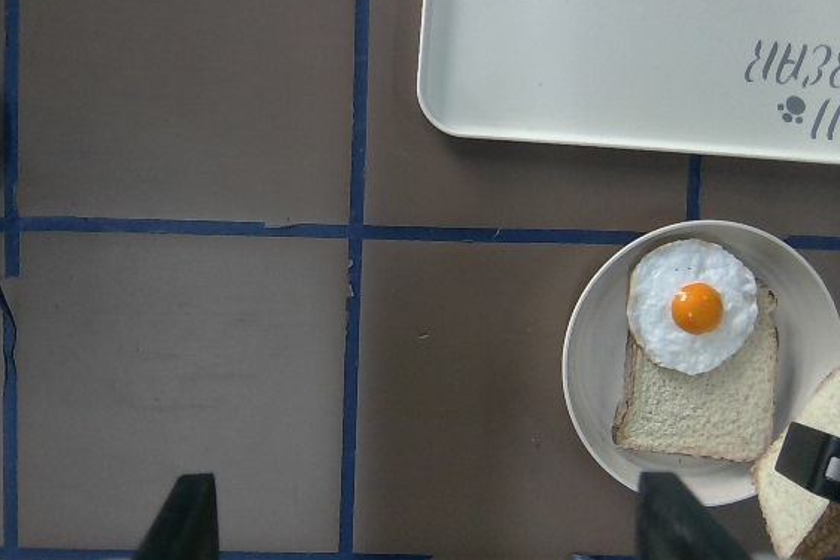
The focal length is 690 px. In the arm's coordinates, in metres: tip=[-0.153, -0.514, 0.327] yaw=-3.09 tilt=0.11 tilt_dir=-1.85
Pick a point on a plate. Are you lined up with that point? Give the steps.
Plate: at (807, 323)
Where the gripper would land: (373, 320)
Gap right in the picture ≈ 0.301 m
Gap up in the picture ≈ -0.007 m
Picture right, in the arm's axes = (cos(yaw), sin(yaw)) = (cos(-3.09), sin(-3.09)) = (-0.999, -0.052)
Picture up, in the arm's axes = (-sin(yaw), cos(yaw)) = (0.052, -0.999)
Move = gap right × picture right + gap up × picture up = 0.301 × (-0.999, -0.052) + (-0.007) × (0.052, -0.999) = (-0.301, -0.009) m
Goal = tip + move = (-0.153, -0.514) + (-0.301, -0.009) = (-0.454, -0.523) m
Length of the move = √((-0.301)² + (-0.009)²) = 0.301 m
Lined up (within 0.02 m)? 0.301 ≥ 0.02, so no
